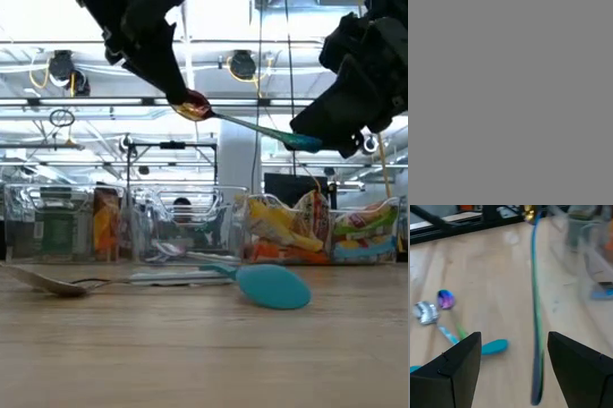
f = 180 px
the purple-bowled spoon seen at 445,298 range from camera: 13.4 inches.
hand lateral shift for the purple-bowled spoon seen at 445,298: 4.2 inches left.
